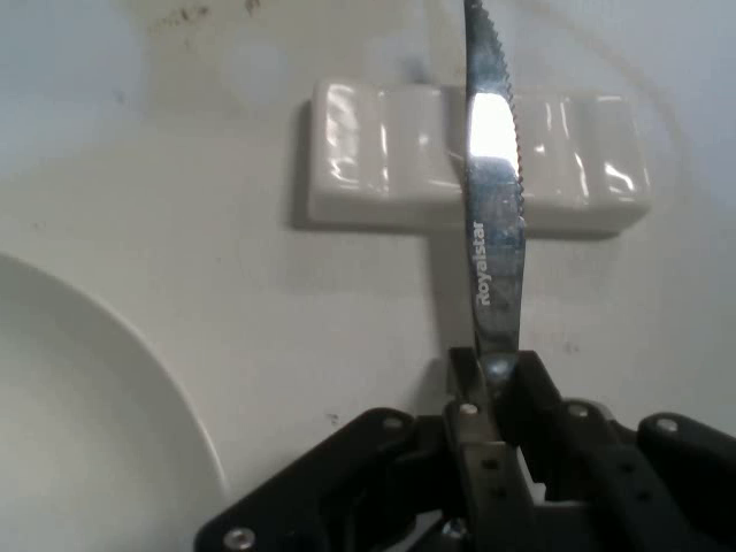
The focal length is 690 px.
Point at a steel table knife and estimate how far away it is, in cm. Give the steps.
Pixel: (491, 220)
Edge pixels: (464, 182), (522, 179)
Span in the image = √((522 − 464)² + (182 − 179)²) = 58 px
Real span ≈ 1.7 cm
Distance from the camera = focal length × real span / span in the image = 690 × 1.7 / 58 = 20.2 cm
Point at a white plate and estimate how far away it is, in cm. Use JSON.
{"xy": [82, 414], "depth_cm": 18.2}
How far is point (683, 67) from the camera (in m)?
0.25
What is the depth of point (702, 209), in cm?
24.0
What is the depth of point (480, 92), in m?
0.20
